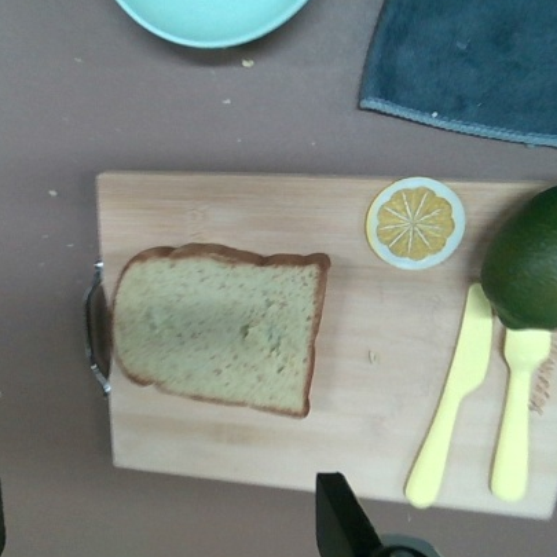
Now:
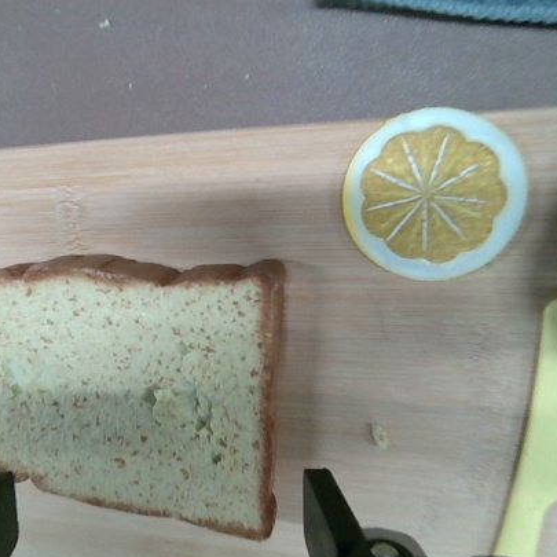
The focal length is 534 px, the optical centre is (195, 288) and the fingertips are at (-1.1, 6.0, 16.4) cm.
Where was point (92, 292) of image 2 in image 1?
[214, 267]
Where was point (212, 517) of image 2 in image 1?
[272, 405]
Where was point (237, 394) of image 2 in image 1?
[297, 330]
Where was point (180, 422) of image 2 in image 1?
[260, 347]
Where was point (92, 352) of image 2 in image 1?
[209, 304]
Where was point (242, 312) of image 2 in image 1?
[306, 283]
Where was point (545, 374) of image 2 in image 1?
[466, 324]
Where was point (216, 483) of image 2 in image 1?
[278, 384]
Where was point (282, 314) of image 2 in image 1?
[326, 285]
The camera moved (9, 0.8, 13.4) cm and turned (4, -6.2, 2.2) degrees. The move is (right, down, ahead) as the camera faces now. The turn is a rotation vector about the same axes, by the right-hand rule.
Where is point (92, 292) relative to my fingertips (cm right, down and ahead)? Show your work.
Match in image 1: (214, 267)
Lens distortion: small
With the camera's turn undone = (214, 267) rotated by (-4, 6.2, -2.2) degrees = (272, 302)
Disparity in x = 272 - 92 = 180 px
Pixels from centre = 272 - 195 = 77 px
Depth = (focal length * move right - pixels from centre * move ahead) / disparity = (534 * 9 - 77 * 13.4) / 180 = (4806 - 1031.8) / 180 = 3774.2 / 180 = 21.0 cm
Right of the camera = (x - centre x) * depth / focal length = (92 - 195) * 21.0 / 534 = -4.1 cm
Down from the camera = (y - centre y) * depth / focal length = (292 - 288) * 21.0 / 534 = 0.2 cm
From the fingertips = (right, down, depth) - fingertips = (-4.1, 0.2, 21.0) - (-1.1, 6.0, 16.4) = (-3.0, -5.8, 4.6) cm
Between the fingers? no
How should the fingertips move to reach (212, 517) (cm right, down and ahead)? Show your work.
Match in image 1: (272, 405)
Lens distortion: small
With the camera's turn undone = (272, 405) rotated by (-4, 6.2, -2.2) degrees = (340, 444)
Disparity in x = 340 - 212 = 128 px
Pixels from centre = 340 - 195 = 145 px
Depth = (focal length * move right - pixels from centre * move ahead) / disparity = (534 * 9 - 145 * 13.4) / 128 = (4806 - 1943) / 128 = 2863 / 128 = 22.4 cm
Right of the camera = (x - centre x) * depth / focal length = (212 - 195) * 22.4 / 534 = 0.7 cm
Down from the camera = (y - centre y) * depth / focal length = (517 - 288) * 22.4 / 534 = 9.6 cm
From the fingertips = (right, down, depth) - fingertips = (0.7, 9.6, 22.4) - (-1.1, 6.0, 16.4) = (1.8, 3.6, 6.0) cm
Between the fingers? no
